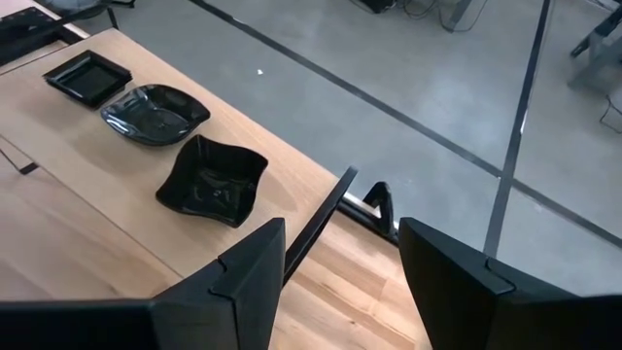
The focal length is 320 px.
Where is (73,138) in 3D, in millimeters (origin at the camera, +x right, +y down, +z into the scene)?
(-269, -40, 343)

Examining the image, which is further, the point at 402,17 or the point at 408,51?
the point at 402,17

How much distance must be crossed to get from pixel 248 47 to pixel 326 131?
0.794m

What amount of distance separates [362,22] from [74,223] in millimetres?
2492

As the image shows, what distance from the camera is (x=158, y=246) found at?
304mm

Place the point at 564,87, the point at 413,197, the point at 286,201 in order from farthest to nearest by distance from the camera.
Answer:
the point at 564,87 → the point at 413,197 → the point at 286,201

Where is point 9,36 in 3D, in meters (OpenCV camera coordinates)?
(-0.549, -0.247, 0.557)

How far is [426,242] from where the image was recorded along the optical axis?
3.31 inches

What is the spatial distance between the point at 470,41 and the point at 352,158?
181.6 cm

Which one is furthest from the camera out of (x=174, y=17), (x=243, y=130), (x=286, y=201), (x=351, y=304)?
(x=174, y=17)

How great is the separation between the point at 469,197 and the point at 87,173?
1806 millimetres

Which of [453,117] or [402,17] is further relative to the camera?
[402,17]

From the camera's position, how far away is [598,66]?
8.267 ft

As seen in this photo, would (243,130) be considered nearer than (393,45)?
Yes

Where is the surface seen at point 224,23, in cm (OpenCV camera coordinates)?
(-61.9, -100.8, 208.4)

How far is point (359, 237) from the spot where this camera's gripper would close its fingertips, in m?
0.428

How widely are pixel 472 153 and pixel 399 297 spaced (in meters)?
1.723

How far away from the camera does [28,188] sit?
44.6 centimetres

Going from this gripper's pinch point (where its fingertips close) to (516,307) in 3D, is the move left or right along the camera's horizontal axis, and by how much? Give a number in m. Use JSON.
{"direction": "right", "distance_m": 0.023}

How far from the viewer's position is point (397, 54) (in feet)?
7.662

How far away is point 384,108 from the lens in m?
1.997

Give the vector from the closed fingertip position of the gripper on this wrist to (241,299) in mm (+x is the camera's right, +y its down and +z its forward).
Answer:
(-25, 6, -48)

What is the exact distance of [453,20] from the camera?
264.5 cm

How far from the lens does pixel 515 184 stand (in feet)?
6.197

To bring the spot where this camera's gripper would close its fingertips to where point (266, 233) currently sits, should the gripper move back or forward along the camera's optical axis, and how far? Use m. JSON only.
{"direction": "back", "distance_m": 0.019}

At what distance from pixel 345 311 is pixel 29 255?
1.405ft

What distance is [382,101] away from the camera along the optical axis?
2.027 metres
